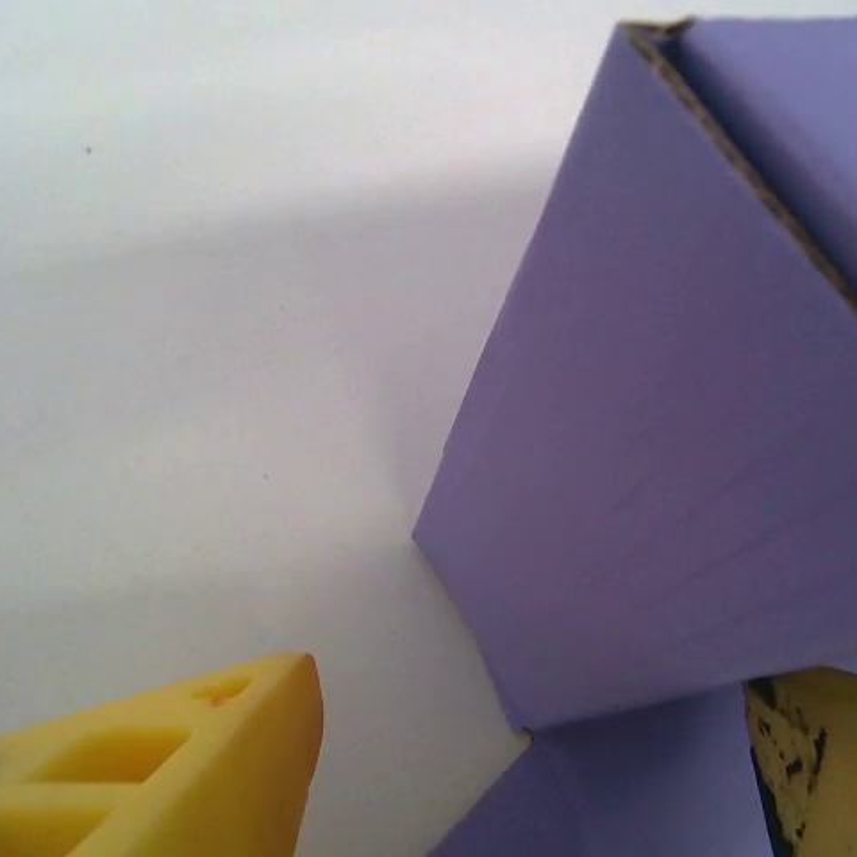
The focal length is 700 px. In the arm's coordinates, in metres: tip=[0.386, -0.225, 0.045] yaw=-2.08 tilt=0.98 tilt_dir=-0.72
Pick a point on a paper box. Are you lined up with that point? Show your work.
Paper box: pixel (781, 420)
Spot straight below the gripper: (541, 688)
Gap right in the picture ≈ -0.003 m
Gap up in the picture ≈ 0.009 m
Picture right, in the arm's axes = (cos(yaw), sin(yaw)) = (cos(-2.08), sin(-2.08)) = (-0.487, -0.873)
Picture up, in the arm's axes = (-sin(yaw), cos(yaw)) = (0.873, -0.487)
Move = gap right × picture right + gap up × picture up = -0.003 × (-0.487, -0.873) + 0.009 × (0.873, -0.487) = (0.009, -0.002) m
New position = tip + move = (0.386, -0.225) + (0.009, -0.002) = (0.395, -0.227) m
Length of the move = √(0.009² + (-0.002)²) = 0.009 m
Lined up (within 0.02 m)? 0.009 < 0.02, so yes
